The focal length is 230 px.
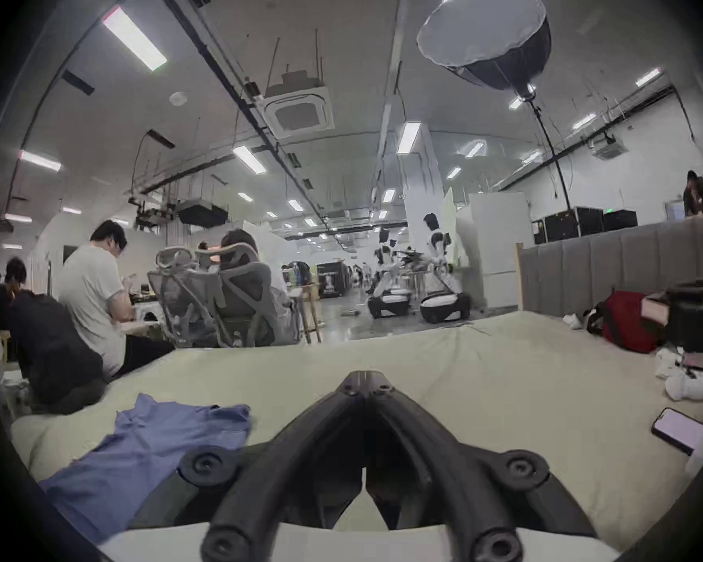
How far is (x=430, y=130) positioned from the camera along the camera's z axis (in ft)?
18.546

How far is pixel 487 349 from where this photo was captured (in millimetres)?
658

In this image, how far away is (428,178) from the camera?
5.719 meters

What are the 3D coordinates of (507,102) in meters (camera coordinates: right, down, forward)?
(4.124, -4.848, 3.853)

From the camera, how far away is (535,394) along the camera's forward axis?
344 mm

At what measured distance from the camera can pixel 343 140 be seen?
5.946 meters

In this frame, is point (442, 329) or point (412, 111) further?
point (412, 111)

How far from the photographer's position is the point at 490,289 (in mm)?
2812

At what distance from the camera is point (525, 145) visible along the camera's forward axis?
5432 mm

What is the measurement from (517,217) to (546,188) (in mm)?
4582

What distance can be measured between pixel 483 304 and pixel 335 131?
579.3 centimetres

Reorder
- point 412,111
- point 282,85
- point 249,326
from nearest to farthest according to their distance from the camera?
point 249,326 < point 282,85 < point 412,111

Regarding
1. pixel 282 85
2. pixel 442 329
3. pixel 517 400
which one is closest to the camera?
pixel 517 400

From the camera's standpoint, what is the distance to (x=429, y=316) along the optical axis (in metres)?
2.978

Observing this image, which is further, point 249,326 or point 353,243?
point 353,243

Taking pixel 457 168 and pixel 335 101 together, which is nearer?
pixel 335 101

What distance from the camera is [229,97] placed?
11.238 ft

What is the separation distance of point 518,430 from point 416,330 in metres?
2.686

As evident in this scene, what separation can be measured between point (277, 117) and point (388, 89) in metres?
2.211

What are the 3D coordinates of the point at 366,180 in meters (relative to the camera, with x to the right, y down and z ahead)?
(0.522, -3.658, 7.734)

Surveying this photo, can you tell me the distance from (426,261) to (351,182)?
19.811 feet

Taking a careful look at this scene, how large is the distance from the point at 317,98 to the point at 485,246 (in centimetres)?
312.8

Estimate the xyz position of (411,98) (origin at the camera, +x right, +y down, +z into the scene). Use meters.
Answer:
(1.427, -4.524, 4.303)
